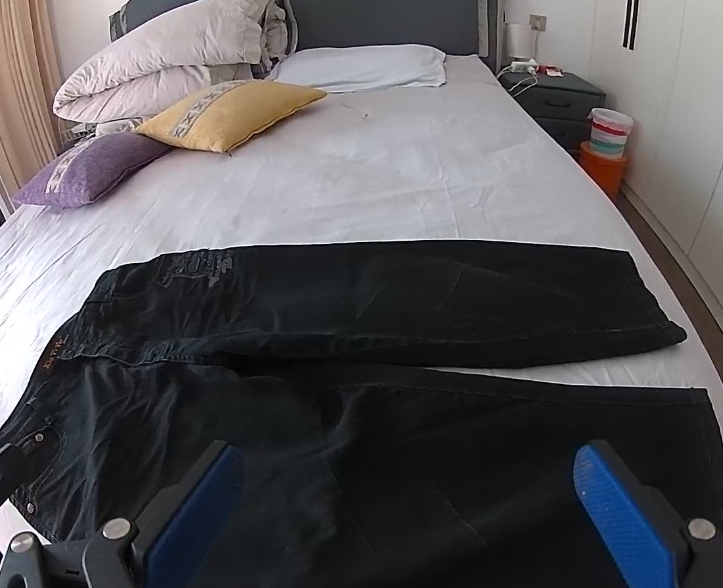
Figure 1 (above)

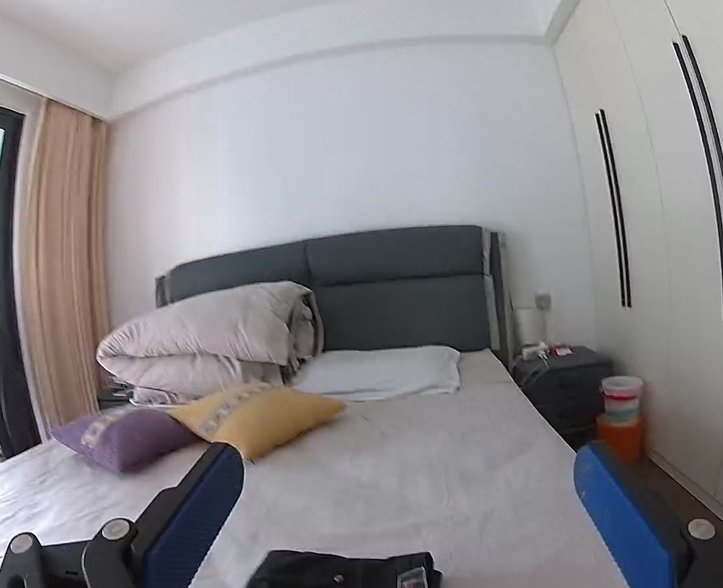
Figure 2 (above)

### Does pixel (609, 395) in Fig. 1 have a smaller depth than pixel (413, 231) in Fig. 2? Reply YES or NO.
YES

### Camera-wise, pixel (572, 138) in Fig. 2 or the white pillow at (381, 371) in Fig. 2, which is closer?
white pillow at (381, 371) in Fig. 2

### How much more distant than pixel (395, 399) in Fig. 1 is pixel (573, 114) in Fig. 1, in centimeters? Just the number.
123.4

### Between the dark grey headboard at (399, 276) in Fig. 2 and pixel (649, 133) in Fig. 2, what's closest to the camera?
pixel (649, 133) in Fig. 2

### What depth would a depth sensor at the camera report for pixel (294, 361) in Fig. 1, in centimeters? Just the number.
35.8

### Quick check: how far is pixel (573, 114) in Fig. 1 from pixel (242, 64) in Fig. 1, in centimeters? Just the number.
144.7

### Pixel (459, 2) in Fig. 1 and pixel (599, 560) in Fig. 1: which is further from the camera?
pixel (459, 2) in Fig. 1

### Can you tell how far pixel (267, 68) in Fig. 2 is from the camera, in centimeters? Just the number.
221.2

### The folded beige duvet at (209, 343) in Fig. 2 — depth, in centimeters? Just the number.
152.6

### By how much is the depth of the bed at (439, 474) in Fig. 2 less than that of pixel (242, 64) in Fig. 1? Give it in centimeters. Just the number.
59.7

